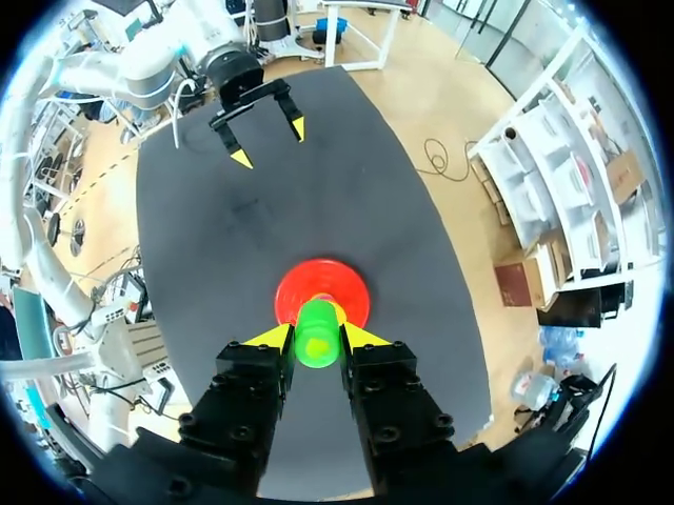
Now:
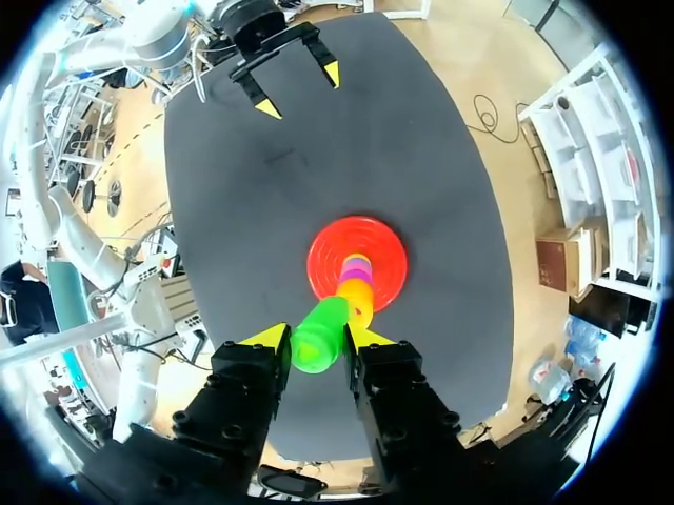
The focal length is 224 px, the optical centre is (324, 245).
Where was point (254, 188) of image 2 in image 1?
[222, 235]
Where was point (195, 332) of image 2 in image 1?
[160, 382]
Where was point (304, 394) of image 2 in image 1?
[283, 435]
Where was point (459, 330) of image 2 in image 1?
[428, 356]
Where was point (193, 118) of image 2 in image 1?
[166, 162]
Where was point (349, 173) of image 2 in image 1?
[310, 220]
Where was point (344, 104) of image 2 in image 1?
[308, 156]
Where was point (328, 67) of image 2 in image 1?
[295, 122]
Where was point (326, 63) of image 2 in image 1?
[294, 119]
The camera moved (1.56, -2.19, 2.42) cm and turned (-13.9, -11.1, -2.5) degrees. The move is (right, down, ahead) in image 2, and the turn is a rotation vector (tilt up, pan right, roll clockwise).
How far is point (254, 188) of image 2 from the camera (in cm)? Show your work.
In image 1: (222, 235)
Lens distortion: too large to triangulate
Depth ≈ 40.7 cm
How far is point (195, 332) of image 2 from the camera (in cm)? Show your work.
In image 1: (160, 382)
Lens distortion: too large to triangulate
Depth ≈ 89.8 cm
